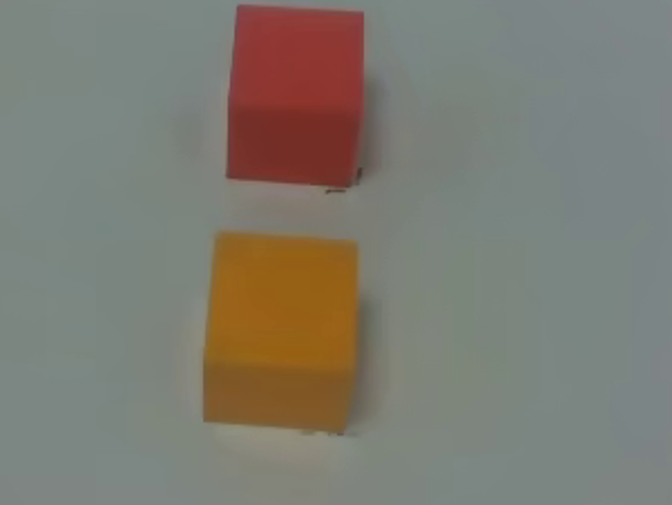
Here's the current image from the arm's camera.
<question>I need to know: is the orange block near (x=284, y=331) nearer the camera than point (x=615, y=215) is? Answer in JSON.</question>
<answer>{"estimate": true}</answer>
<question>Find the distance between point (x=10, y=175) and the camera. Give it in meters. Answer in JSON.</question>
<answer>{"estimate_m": 0.433}</answer>
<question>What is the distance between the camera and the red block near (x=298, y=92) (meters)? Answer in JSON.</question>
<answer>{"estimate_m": 0.409}</answer>
